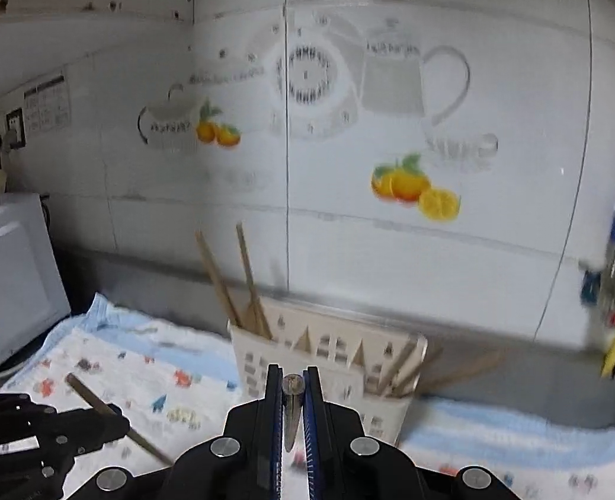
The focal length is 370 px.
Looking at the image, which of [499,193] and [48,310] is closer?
[499,193]

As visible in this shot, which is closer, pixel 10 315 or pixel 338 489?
pixel 338 489

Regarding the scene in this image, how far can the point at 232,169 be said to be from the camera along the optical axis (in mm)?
445

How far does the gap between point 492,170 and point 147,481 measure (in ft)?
1.26

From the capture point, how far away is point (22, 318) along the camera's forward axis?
48.1 cm

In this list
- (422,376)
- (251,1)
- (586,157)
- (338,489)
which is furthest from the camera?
(422,376)

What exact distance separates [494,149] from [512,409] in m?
0.33

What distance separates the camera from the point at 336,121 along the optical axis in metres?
0.38

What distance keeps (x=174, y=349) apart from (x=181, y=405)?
116mm

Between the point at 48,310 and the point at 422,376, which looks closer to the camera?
the point at 422,376

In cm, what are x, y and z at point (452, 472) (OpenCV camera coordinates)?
(17.0, 24.6, 33.4)

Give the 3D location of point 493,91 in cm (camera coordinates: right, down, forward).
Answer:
(18.7, -16.3, 30.8)

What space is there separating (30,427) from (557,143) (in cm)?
50.4

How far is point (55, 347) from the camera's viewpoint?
50.3 cm

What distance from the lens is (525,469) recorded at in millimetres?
321

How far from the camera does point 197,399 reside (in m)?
0.44

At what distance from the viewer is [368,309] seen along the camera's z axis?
45.0 centimetres

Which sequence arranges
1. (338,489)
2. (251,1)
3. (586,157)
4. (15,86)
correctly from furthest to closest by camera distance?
(15,86), (251,1), (586,157), (338,489)

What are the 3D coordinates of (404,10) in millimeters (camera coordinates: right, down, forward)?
(102, -247, 306)

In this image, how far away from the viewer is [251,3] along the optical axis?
0.35m

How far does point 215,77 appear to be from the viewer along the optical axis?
403mm

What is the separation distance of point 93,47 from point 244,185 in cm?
32.3

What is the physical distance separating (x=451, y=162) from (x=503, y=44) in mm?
144
